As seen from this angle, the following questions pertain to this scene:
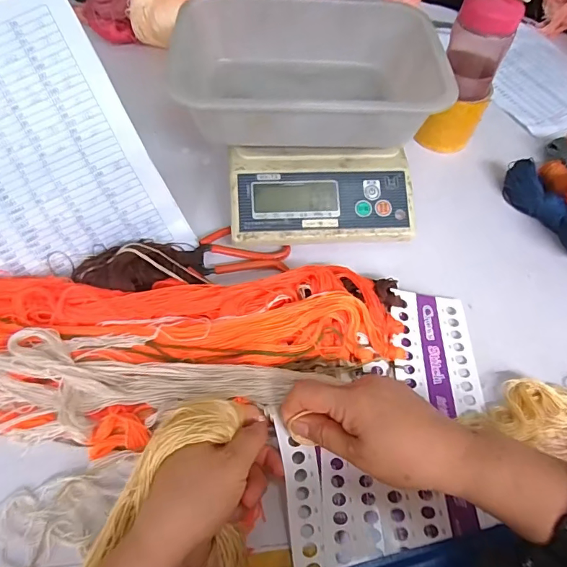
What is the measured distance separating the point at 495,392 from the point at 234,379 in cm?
24.7

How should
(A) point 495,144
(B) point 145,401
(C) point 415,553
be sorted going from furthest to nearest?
1. (A) point 495,144
2. (B) point 145,401
3. (C) point 415,553

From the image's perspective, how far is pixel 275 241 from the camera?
47.0 cm

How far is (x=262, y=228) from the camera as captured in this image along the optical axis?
18.58 inches

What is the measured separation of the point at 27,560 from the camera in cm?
32.2

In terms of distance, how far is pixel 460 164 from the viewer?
0.60 metres

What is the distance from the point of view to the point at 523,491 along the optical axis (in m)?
0.27

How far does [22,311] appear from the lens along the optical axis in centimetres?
40.8

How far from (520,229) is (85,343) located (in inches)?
19.82

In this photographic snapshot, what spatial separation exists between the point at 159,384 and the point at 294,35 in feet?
1.40

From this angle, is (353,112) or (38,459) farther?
(353,112)

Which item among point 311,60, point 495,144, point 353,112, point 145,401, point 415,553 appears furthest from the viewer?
point 495,144

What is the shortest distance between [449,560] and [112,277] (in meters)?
0.38

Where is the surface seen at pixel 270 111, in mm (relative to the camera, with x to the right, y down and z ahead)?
(-12, -167, 429)

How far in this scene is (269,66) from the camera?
1.769 ft

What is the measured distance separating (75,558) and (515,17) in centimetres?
64.7

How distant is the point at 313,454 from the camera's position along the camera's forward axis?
1.175ft

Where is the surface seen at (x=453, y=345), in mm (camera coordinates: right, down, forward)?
(170, 62, 435)

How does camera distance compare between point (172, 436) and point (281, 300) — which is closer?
point (172, 436)

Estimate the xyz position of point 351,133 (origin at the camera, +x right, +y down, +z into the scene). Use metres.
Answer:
(0.070, -0.153, 0.450)

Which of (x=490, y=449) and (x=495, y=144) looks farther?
(x=495, y=144)

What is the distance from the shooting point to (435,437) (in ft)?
0.98

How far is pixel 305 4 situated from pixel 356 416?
0.47 m
